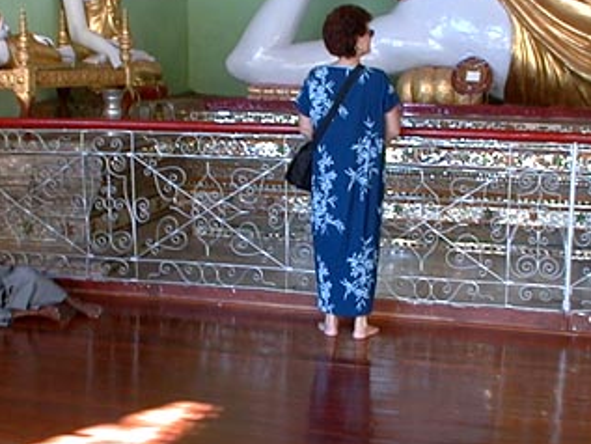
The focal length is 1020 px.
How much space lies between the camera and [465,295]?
12.2ft

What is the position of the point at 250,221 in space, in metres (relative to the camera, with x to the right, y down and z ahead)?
(-0.21, 0.00, 4.71)

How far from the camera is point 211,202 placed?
4.31m

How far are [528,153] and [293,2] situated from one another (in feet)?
5.22

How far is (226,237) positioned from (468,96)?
4.16ft

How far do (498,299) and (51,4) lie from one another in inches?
101

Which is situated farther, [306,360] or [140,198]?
[140,198]

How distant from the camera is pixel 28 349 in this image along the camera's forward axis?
10.4 ft

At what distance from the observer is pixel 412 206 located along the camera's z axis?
14.5 feet

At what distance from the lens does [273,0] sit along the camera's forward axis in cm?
517

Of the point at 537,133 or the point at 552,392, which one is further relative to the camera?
the point at 537,133

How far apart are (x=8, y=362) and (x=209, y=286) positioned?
897mm

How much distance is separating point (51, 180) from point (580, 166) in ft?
6.92

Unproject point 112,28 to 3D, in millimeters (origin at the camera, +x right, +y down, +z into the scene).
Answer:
(-872, -921, 4862)

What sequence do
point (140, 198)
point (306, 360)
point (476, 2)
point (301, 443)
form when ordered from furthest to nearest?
point (476, 2) → point (140, 198) → point (306, 360) → point (301, 443)

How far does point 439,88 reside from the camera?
470cm

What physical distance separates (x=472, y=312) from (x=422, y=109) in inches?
48.9

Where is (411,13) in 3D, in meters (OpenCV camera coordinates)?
(0.57, -1.03, 5.05)

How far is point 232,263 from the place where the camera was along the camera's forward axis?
3.82m

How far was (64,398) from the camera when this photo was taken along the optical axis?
2.75 m

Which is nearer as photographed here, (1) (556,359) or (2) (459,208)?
(1) (556,359)

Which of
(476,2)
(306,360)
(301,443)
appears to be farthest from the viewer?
(476,2)

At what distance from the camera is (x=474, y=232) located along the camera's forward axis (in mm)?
4503
